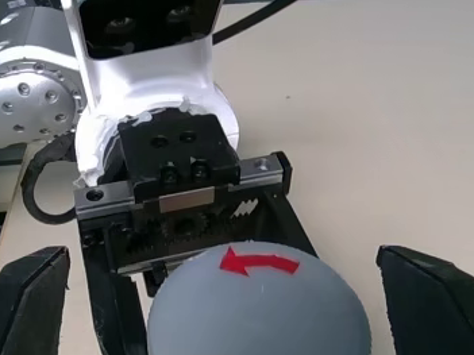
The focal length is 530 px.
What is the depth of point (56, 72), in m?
0.243
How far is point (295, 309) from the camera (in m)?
0.114
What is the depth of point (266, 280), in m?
0.120
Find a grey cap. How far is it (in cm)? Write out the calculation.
Position in the image: (261, 332)
Endpoints: (149, 344), (369, 344)
Size in pixels = 369 - 149 = 220 px
Physical size ≈ 4.6 cm
Depth = focal length * physical size / size in pixels = 530 * 4.6 / 220 = 11.1 cm
